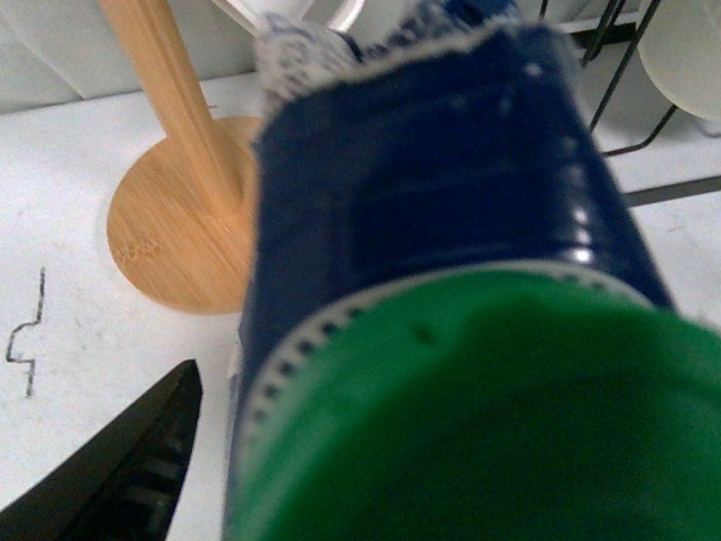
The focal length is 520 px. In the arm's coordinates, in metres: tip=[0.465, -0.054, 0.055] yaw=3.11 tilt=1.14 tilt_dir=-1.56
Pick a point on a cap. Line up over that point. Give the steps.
Cap: pixel (491, 430)
Going straight down, the gripper lands at: (381, 366)
Error right in the picture ≈ 0.016 m
Error up in the picture ≈ -0.018 m
Picture right, in the arm's axes = (cos(yaw), sin(yaw)) = (cos(3.11), sin(3.11)) = (-1.000, 0.032)
Picture up, in the arm's axes = (-sin(yaw), cos(yaw)) = (-0.032, -1.000)
Move = error right · picture right + error up · picture up = 0.016 · (-1.000, 0.032) + (-0.018) · (-0.032, -1.000) = (-0.015, 0.019) m
Target = tip + move = (0.465, -0.054) + (-0.015, 0.019) = (0.450, -0.035) m
Distance to move = √((-0.015)² + 0.019²) = 0.024 m
Lined up to begin with (within 0.02 m)? 0.024 ≥ 0.02, so no
